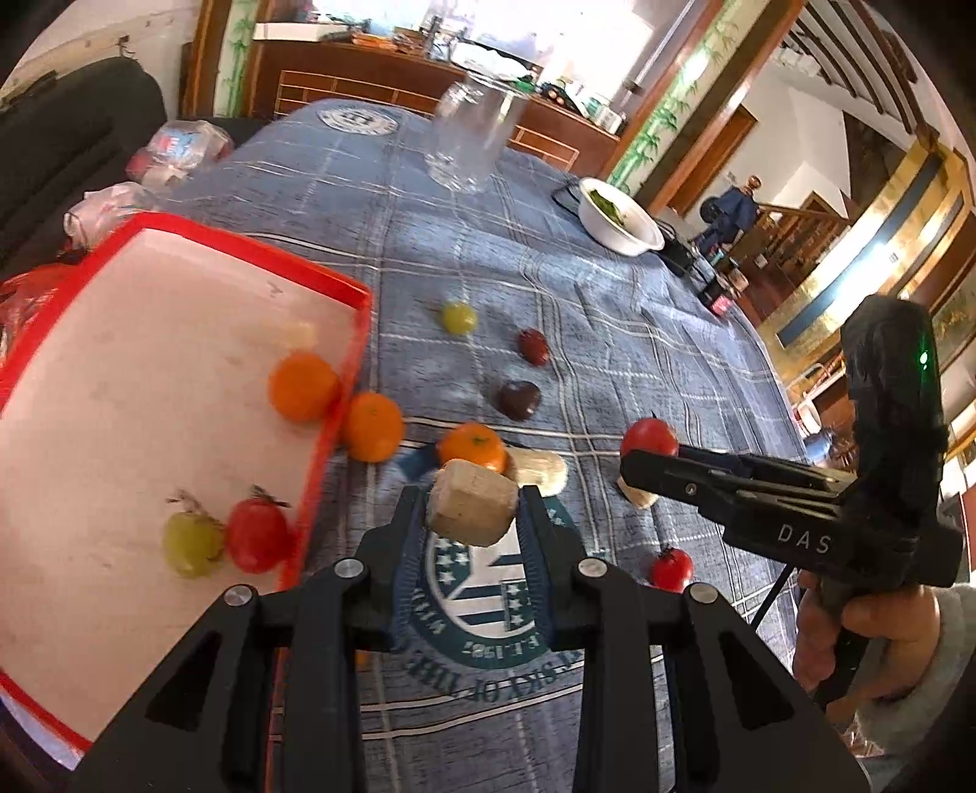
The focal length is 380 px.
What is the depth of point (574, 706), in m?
0.15
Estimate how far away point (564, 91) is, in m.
0.89
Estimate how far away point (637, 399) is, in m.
0.32
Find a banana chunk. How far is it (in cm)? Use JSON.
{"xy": [543, 469], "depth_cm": 20.6}
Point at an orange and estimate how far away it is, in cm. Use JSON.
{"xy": [374, 422], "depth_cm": 18.3}
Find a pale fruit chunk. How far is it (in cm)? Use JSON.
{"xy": [473, 502], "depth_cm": 10.8}
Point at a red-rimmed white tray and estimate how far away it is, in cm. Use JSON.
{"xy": [147, 373], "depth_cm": 15.2}
